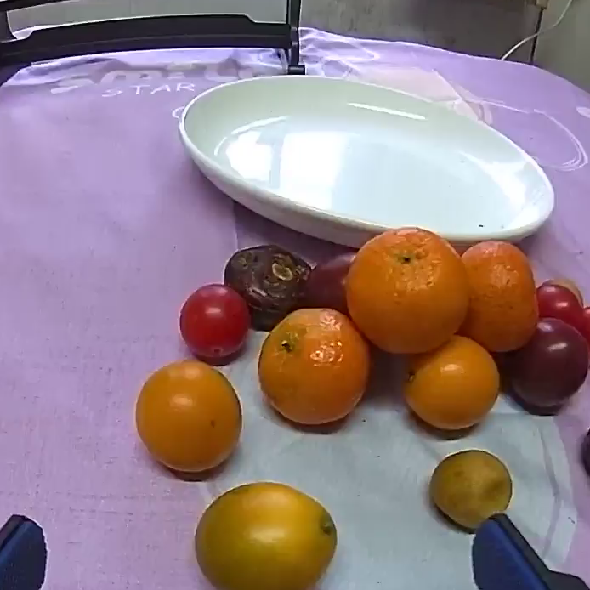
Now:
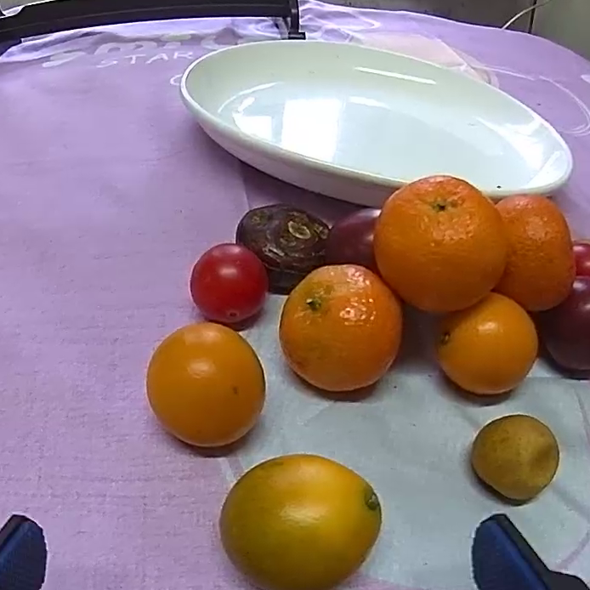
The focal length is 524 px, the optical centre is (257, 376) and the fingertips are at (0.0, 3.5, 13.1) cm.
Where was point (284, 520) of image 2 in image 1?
[247, 540]
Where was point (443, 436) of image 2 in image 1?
[405, 467]
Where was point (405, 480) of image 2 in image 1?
[367, 507]
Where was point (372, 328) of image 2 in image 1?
[339, 369]
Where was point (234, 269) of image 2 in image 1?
[219, 309]
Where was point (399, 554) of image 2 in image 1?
[355, 573]
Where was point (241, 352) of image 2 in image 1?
[219, 388]
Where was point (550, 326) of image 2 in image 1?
[515, 365]
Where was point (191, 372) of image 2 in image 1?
[173, 406]
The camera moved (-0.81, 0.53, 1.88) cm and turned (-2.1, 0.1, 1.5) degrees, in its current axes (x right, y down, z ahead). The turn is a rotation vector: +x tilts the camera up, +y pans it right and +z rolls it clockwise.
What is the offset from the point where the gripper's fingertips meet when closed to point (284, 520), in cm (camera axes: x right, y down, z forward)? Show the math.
Same point in image 1: (247, 540)
Lens distortion: small
Corrected for the turn = (247, 540) rotated by (2.1, -0.1, -1.5) degrees = (250, 519)
Shift in x = 250 − 284 = -34 px
Pixels from centre = 250 − 257 = -7 px
Depth = (focal length × move right − pixels from centre × move ahead) ÷ shift = (524 × (-0.81) − (-7) × 1.88) ÷ (-34) = (-424.44 − (-13.16)) ÷ (-34) = -411.28 ÷ (-34) = 12.1 cm
Right of the camera = (x − centre x) × depth ÷ focal length = (284 − 257) × 12.1 ÷ 524 = 0.6 cm
Down from the camera = (y − centre y) × depth ÷ focal length = (520 − 376) × 12.1 ÷ 524 = 3.3 cm
Offset = (right, down, depth) − fingertips = (0.6, 3.3, 12.1) − (0.0, 3.5, 13.1) = (0.6, -0.2, -1.0) cm
Would closing now pinch that exact spot? yes
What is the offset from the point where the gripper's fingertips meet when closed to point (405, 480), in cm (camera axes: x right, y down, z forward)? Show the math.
Same point in image 1: (367, 507)
Lens distortion: small
Corrected for the turn = (367, 507) rotated by (2.1, -0.1, -1.5) degrees = (368, 484)
Shift in x = 368 − 405 = -37 px
Pixels from centre = 368 − 257 = 111 px
Depth = (focal length × move right − pixels from centre × move ahead) ÷ shift = (524 × (-0.81) − 111 × 1.88) ÷ (-37) = (-424.44 − 208.68) ÷ (-37) = -633.12 ÷ (-37) = 17.1 cm
Right of the camera ≈ 5.1 cm
Down from the camera ≈ 3.6 cm
Offset = (right, down, depth) − fingertips = (5.1, 3.6, 17.1) − (0.0, 3.5, 13.1) = (5.1, 0.1, 4.0) cm
Would closing now pinch that exact spot? no
